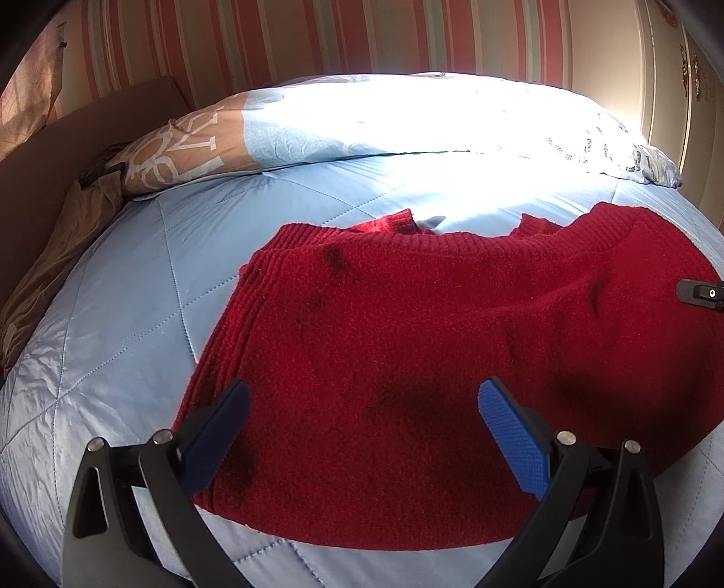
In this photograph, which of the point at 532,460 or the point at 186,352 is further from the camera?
the point at 186,352

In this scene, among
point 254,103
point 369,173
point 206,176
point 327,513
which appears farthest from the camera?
point 206,176

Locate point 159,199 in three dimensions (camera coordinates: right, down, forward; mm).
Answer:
(-520, -250, 539)

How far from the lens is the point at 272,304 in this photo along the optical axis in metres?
0.185

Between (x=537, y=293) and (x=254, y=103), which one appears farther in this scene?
(x=254, y=103)

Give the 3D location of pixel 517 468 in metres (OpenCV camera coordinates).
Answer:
(0.051, 0.056, 0.069)

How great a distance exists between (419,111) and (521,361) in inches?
19.09

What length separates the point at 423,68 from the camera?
100.4 cm

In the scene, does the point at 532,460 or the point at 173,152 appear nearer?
the point at 532,460

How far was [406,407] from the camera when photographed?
0.460 ft

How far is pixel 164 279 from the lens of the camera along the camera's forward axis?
30.4 cm

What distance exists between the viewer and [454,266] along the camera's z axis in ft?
0.670

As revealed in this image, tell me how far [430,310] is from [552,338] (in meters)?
0.085

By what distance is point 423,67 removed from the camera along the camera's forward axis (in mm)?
1002

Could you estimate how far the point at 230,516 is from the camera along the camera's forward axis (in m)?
0.102

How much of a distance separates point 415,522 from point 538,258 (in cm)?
21.1

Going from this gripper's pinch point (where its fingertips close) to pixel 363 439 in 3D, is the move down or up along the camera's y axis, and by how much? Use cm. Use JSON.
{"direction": "down", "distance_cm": 3.9}

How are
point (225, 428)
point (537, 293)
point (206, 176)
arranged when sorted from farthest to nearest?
point (206, 176), point (537, 293), point (225, 428)

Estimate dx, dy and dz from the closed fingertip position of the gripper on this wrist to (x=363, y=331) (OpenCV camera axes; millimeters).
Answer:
(0, -14, 40)

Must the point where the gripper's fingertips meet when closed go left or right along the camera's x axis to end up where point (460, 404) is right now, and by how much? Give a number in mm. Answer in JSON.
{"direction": "right", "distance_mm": 53}

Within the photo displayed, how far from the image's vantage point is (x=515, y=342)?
152 mm

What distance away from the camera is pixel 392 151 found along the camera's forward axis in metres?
0.491

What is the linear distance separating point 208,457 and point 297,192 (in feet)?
1.348

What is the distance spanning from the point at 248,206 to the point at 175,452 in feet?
1.378

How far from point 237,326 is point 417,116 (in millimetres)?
485

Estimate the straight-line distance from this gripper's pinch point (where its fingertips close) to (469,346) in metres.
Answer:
0.068

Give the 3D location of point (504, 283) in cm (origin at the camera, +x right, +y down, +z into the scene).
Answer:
(10.6, -1.0, 19.0)
